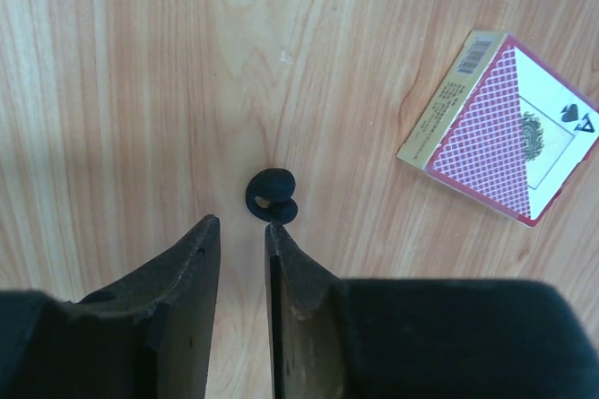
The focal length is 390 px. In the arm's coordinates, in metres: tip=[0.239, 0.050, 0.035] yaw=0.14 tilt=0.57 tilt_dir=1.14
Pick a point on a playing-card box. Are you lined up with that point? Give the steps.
Playing-card box: pixel (509, 127)
Going straight down, the gripper lands at: (225, 201)
Offset right in the picture ≈ 0.127 m
Offset up in the picture ≈ 0.029 m
Picture right, in the arm's axes = (cos(yaw), sin(yaw)) = (cos(0.14), sin(0.14)) = (0.990, 0.140)
Picture up, in the arm's axes = (-sin(yaw), cos(yaw)) = (-0.140, 0.990)
Move = offset right × picture right + offset up × picture up = 0.127 × (0.990, 0.140) + 0.029 × (-0.140, 0.990) = (0.122, 0.046) m
Goal = tip + move = (0.239, 0.050) + (0.122, 0.046) = (0.361, 0.096) m
Distance to move = √(0.122² + 0.046²) = 0.130 m
Lined up (within 0.02 m)? 0.130 ≥ 0.02, so no
